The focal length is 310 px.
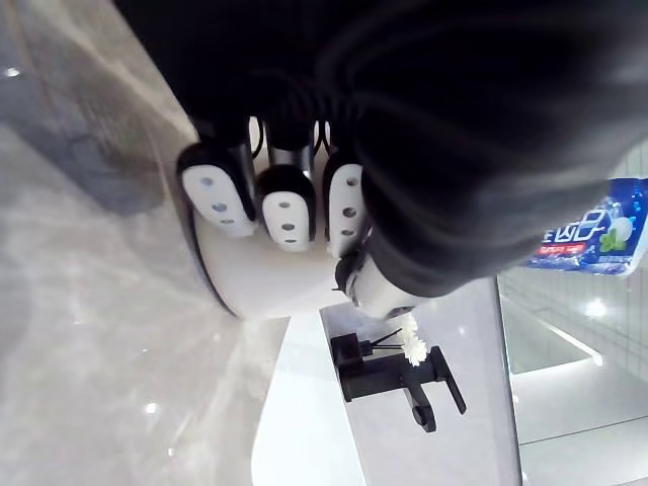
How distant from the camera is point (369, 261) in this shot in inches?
4.21

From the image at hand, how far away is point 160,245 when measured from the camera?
0.137 metres

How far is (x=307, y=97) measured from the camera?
7.1cm

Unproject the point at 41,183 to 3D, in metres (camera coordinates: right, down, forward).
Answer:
(-0.087, -0.021, 0.093)

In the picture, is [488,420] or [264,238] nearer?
[264,238]

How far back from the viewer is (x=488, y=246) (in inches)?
2.83

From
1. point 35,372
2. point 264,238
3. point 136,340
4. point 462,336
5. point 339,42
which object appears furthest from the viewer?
point 462,336

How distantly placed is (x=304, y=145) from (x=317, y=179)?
1.11 inches

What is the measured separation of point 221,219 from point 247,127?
41 mm

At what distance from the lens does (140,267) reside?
12.5 centimetres

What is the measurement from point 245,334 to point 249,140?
14.6 centimetres

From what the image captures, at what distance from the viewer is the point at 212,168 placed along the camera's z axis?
90 millimetres

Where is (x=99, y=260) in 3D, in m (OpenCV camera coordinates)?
(-0.081, 0.002, 0.109)

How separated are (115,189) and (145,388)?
7.7 cm

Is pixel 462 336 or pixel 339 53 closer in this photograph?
pixel 339 53

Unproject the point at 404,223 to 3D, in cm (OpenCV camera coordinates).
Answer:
(1.8, -0.7, 7.4)

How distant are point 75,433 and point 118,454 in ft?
0.065

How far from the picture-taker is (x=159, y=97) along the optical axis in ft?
0.484

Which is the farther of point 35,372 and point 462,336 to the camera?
point 462,336

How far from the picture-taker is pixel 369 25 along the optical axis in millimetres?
51

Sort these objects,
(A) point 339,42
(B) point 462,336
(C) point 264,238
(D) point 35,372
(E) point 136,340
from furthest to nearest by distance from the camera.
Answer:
(B) point 462,336, (C) point 264,238, (E) point 136,340, (D) point 35,372, (A) point 339,42

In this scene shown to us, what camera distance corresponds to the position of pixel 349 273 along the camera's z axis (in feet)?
0.423

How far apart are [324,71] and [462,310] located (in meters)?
0.545
